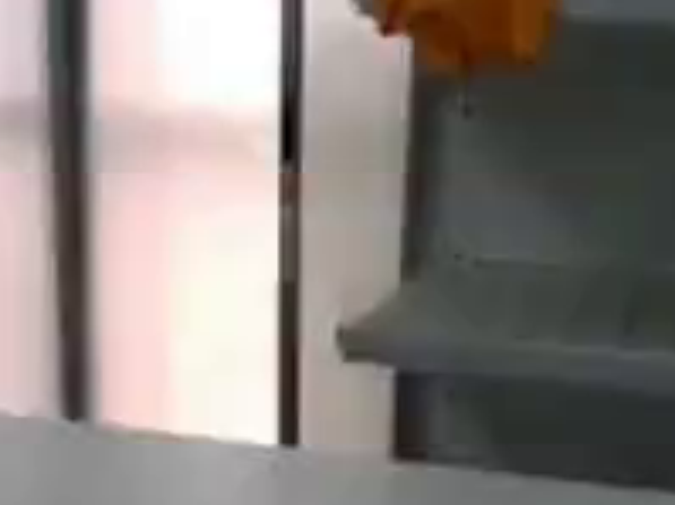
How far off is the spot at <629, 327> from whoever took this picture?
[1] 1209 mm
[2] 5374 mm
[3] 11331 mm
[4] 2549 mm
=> [1] 1209 mm
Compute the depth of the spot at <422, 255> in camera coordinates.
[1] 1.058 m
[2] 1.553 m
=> [2] 1.553 m
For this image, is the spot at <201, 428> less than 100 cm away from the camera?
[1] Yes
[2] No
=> [2] No
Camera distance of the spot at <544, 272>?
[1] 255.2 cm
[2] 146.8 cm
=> [2] 146.8 cm
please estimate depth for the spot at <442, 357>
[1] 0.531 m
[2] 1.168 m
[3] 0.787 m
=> [2] 1.168 m
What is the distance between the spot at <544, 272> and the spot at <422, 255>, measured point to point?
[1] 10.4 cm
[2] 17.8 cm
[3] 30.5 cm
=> [2] 17.8 cm
